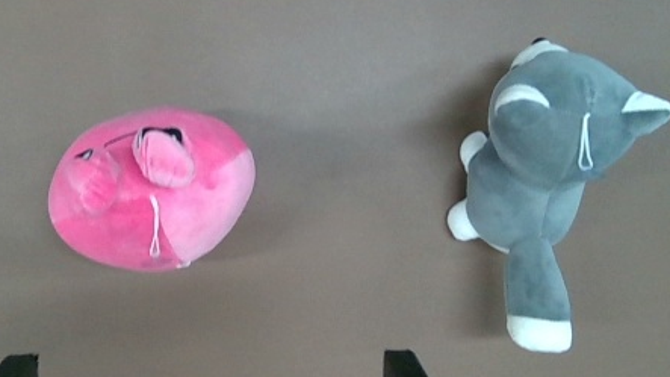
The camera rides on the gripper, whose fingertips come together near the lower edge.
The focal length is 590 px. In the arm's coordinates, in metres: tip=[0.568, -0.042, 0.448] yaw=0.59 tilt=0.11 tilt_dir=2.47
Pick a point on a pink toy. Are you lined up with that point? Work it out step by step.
Pink toy: at (153, 185)
Spot straight below the gripper: (251, 202)
Gap right in the image ~ -0.071 m
Gap up in the image ~ 0.030 m
Image right, in the arm's axes = (cos(yaw), sin(yaw)) = (cos(0.59), sin(0.59)) = (0.831, 0.556)
Image up, in the arm's axes = (-sin(yaw), cos(yaw)) = (-0.556, 0.831)
Move = gap right * image right + gap up * image up = -0.071 * (0.831, 0.556) + 0.030 * (-0.556, 0.831) = (-0.076, -0.015) m
New position = tip + move = (0.568, -0.042) + (-0.076, -0.015) = (0.492, -0.057) m
Length of the move = sqrt((-0.076)**2 + (-0.015)**2) = 0.077 m
Lined up (within 0.02 m)? 0.077 >= 0.02, so no
